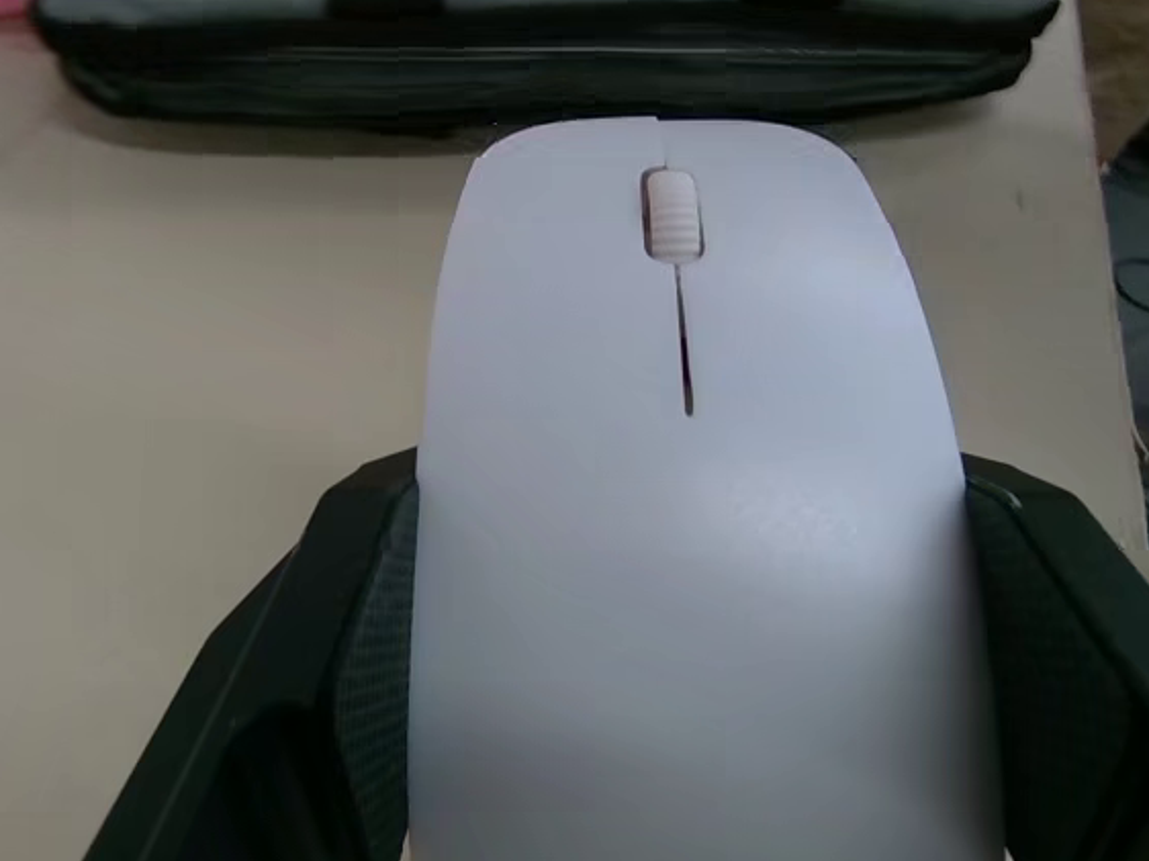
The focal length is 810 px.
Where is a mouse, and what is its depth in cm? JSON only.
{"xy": [698, 661], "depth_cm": 7.3}
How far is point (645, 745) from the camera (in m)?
0.071
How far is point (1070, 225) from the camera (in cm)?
27.5
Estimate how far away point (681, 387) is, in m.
0.085
